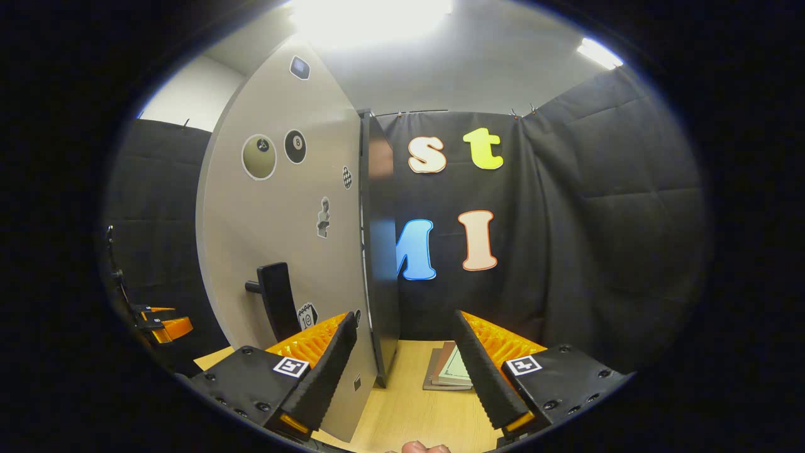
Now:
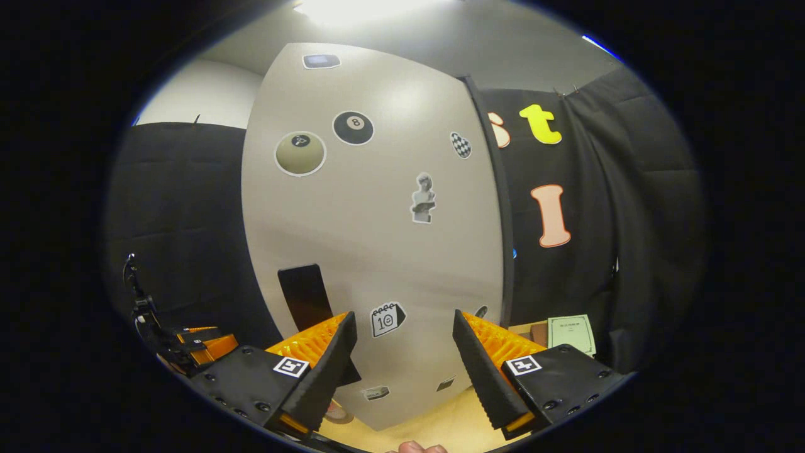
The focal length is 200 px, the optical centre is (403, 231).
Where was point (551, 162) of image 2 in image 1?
[486, 187]
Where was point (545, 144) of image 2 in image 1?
[483, 169]
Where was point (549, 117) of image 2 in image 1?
[495, 141]
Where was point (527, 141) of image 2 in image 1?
[465, 166]
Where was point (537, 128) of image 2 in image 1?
[478, 153]
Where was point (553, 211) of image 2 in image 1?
[480, 236]
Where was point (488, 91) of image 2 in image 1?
[440, 115]
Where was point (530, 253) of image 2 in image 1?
[451, 275]
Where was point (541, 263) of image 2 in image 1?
[464, 285]
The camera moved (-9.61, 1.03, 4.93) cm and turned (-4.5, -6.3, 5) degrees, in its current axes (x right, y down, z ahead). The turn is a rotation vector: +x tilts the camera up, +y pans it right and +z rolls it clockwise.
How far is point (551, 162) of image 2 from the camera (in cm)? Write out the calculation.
In image 1: (486, 187)
Lens distortion: too large to triangulate
Depth ≈ 29.7 cm
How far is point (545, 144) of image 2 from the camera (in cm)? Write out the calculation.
In image 1: (483, 169)
Lens distortion: too large to triangulate
Depth ≈ 29.7 cm
